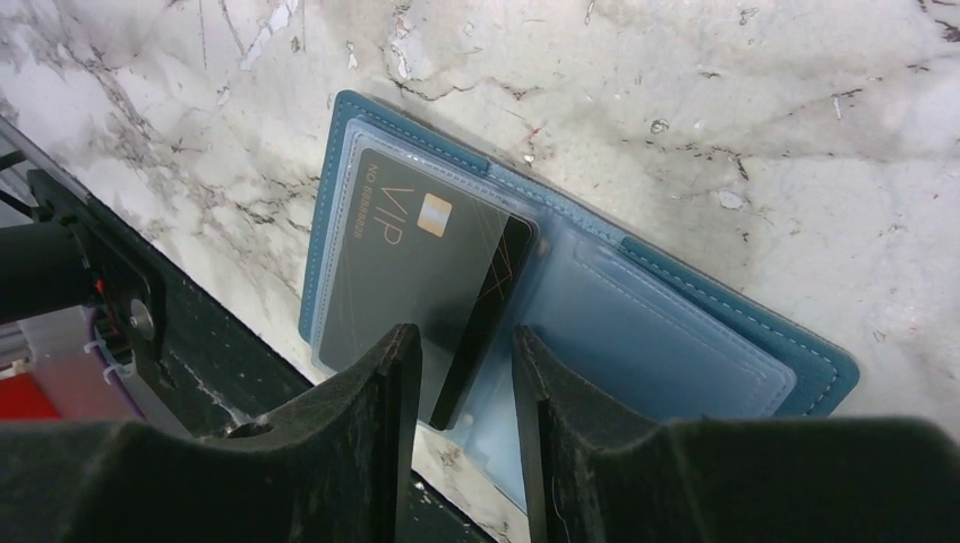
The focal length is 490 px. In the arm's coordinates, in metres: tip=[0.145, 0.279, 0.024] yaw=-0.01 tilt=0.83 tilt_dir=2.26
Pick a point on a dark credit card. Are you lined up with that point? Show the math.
Dark credit card: at (435, 248)
Where the gripper would land if it went straight down: (471, 333)
Error right in the image ≈ -0.011 m
Error up in the image ≈ 0.026 m
Image right, in the arm's axes = (cos(yaw), sin(yaw)) = (cos(-0.01), sin(-0.01)) = (1.000, -0.010)
Image up, in the arm's axes = (-sin(yaw), cos(yaw)) = (0.010, 1.000)
Move = error right × image right + error up × image up = -0.011 × (1.000, -0.010) + 0.026 × (0.010, 1.000) = (-0.011, 0.026) m
New position = tip + move = (0.145, 0.279) + (-0.011, 0.026) = (0.134, 0.305) m
Distance to move = √((-0.011)² + 0.026²) = 0.028 m
Lined up (within 0.02 m)? 0.028 ≥ 0.02, so no
